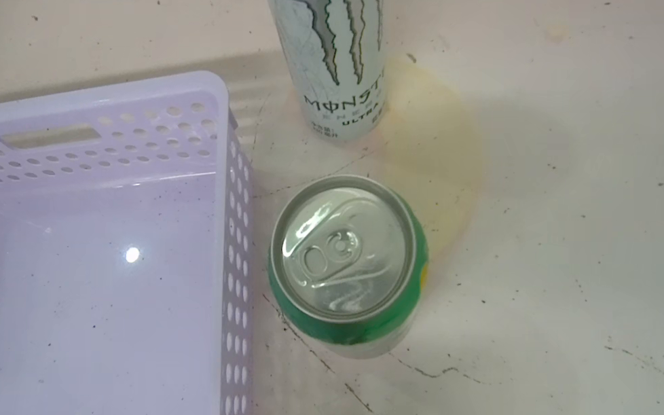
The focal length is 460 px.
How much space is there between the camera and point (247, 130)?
0.33 metres

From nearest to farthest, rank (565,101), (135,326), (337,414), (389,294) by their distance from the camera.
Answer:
(389,294) < (337,414) < (135,326) < (565,101)

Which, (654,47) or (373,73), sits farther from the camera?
(654,47)

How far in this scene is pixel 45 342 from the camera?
290 mm

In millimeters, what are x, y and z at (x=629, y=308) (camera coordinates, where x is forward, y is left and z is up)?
(264, -159, -53)

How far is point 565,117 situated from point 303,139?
164 mm

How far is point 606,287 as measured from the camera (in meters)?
0.27

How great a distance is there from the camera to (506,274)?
27.7cm

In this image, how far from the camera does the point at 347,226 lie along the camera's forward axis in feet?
0.58

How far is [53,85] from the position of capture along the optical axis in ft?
1.21

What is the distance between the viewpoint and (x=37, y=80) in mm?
373

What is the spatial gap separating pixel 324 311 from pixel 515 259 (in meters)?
0.16

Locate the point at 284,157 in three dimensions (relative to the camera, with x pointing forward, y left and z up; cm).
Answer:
(32.0, 3.5, 3.1)

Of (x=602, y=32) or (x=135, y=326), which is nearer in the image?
(x=135, y=326)

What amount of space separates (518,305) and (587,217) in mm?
63

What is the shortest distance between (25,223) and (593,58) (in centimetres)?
40.9

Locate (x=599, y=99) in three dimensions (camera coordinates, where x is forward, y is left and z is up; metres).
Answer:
(0.308, -0.161, 0.060)

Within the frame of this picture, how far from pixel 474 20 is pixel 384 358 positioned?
223 millimetres

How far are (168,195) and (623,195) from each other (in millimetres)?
286

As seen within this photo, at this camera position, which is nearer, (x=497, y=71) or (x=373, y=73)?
(x=373, y=73)

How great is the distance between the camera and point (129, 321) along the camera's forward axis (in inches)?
11.37

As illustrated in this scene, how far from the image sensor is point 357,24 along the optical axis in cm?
22.3

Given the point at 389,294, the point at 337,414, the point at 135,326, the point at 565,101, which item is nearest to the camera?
the point at 389,294
